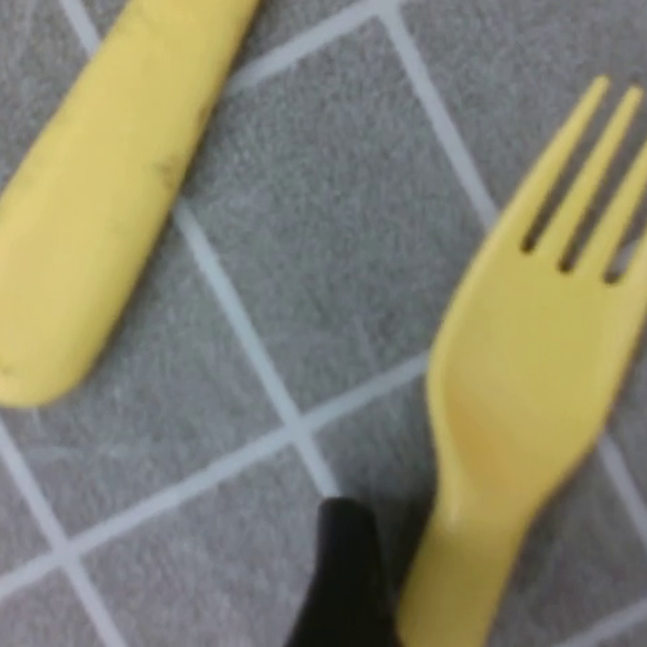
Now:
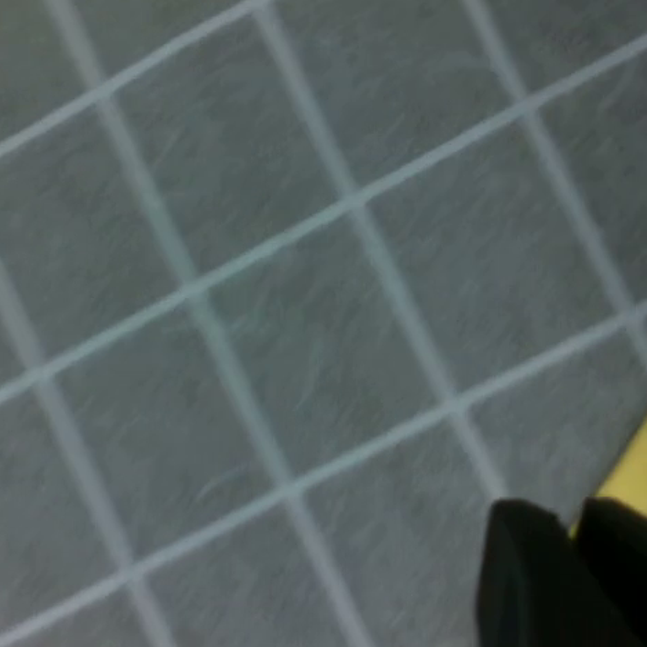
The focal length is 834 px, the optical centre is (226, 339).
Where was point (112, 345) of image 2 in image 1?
out of view
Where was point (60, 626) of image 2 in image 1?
out of view
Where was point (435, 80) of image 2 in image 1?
out of view
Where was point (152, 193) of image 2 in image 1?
out of view
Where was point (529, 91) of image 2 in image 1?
out of view
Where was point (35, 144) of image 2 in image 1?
out of view
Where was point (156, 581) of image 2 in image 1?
out of view
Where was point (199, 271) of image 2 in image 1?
out of view
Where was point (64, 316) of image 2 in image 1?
out of view
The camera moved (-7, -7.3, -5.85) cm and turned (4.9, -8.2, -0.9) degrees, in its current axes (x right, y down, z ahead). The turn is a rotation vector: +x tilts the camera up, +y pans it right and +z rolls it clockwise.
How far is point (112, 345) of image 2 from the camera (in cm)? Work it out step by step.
In image 1: out of view, so can't triangulate
Depth ≈ 19.4 cm
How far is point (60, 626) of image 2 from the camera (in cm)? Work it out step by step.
In image 1: out of view, so can't triangulate
Depth ≈ 19.4 cm
